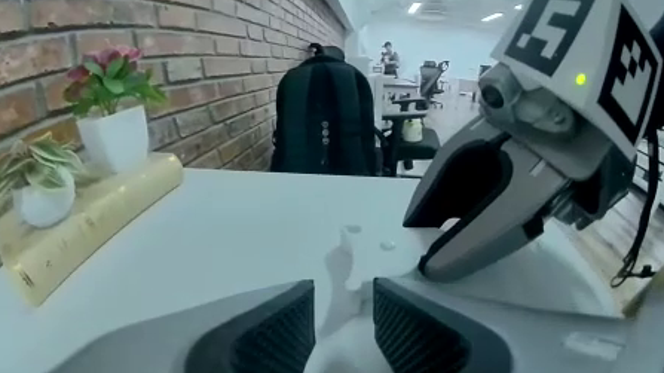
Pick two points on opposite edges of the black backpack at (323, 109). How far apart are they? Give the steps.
Real size: about 30.1 cm
Endpoints: (276, 108), (372, 112)
Apparent size = sqrt((372 - 276)^2 + (112 - 108)^2) = 96 px
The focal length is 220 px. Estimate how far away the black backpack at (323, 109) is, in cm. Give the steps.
Distance from the camera = focal length * real size / apparent size = 220 * 30.1 / 96 = 69.0 cm
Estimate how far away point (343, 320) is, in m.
0.120
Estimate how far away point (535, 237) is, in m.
0.100
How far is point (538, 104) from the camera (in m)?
0.101
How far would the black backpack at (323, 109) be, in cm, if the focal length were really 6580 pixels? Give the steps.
Distance from the camera = focal length * real size / apparent size = 6580 * 30.1 / 96 = 2063.1 cm
